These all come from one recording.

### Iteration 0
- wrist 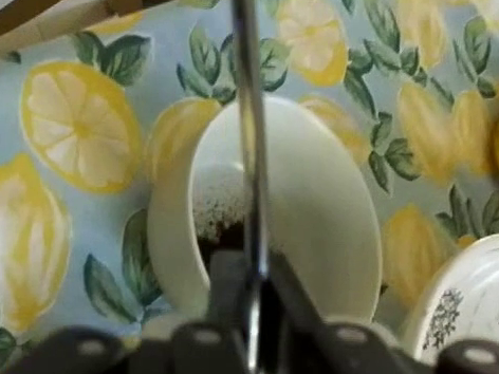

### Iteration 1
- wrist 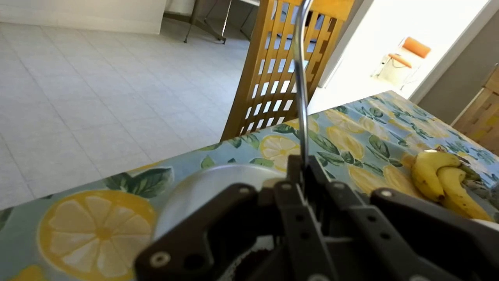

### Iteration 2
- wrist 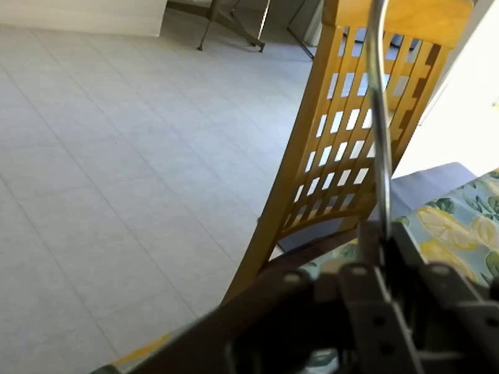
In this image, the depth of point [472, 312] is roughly ninety-five millimetres.
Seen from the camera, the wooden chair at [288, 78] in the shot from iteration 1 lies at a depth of eight hundred sixty-four millimetres.
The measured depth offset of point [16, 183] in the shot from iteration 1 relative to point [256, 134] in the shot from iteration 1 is six hundred four millimetres.
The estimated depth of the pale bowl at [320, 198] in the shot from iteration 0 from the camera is four hundred seventy-four millimetres.
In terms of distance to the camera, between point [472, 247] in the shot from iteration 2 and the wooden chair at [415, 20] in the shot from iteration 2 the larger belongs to the wooden chair at [415, 20] in the shot from iteration 2.
